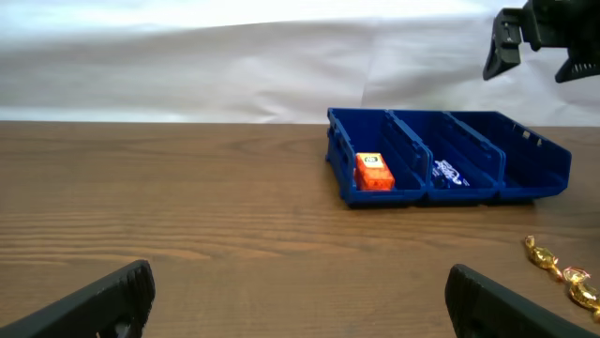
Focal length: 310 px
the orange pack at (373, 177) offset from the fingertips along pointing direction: 279 mm
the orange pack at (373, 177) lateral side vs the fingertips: right
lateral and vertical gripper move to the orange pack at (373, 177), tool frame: right by 85 mm, down by 109 mm
